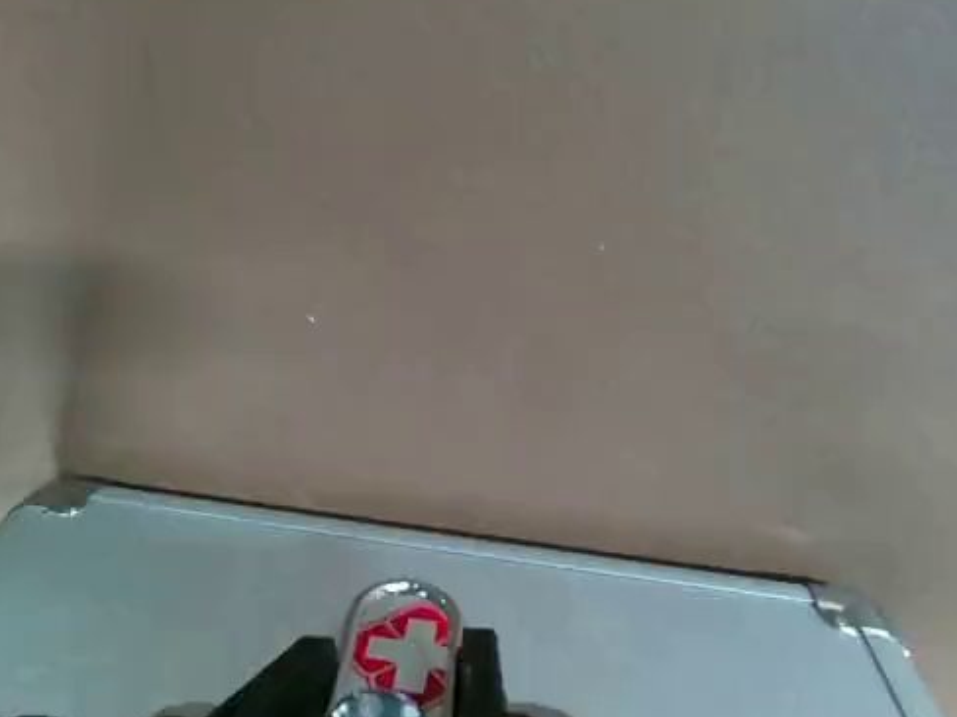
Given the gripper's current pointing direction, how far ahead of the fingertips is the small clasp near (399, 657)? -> approximately 0.4 inches
